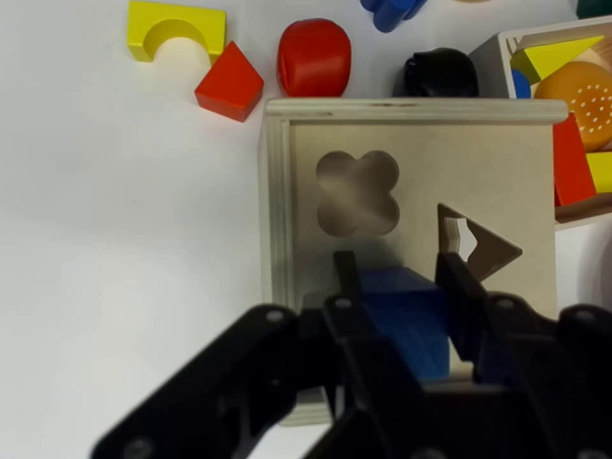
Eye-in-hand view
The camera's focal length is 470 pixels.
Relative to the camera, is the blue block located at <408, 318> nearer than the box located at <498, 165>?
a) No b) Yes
b) Yes
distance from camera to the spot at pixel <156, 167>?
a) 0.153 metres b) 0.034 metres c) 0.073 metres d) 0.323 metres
d) 0.323 metres
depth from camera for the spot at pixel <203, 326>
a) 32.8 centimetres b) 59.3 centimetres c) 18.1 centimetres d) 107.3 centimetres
a) 32.8 centimetres
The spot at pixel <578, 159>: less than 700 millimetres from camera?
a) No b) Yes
b) Yes
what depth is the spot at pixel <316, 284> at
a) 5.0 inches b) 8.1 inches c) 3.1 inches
b) 8.1 inches
